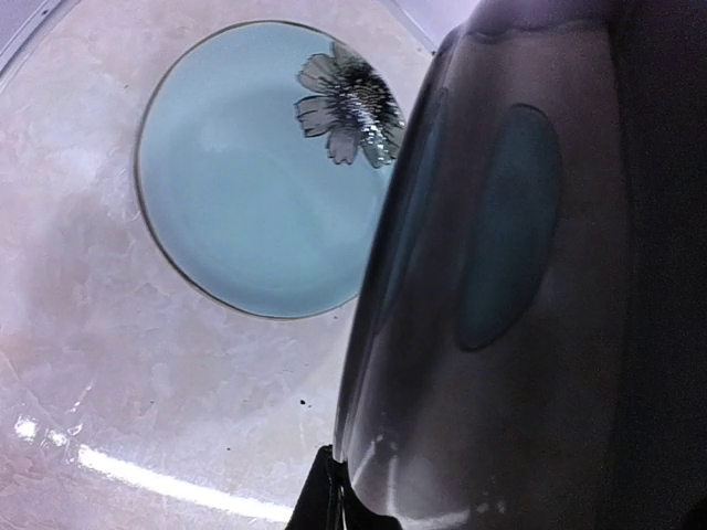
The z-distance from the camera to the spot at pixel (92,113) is 19.4 cm.
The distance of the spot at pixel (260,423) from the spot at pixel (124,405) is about 10.4 cm.
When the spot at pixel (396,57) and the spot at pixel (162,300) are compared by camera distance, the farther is the spot at pixel (396,57).
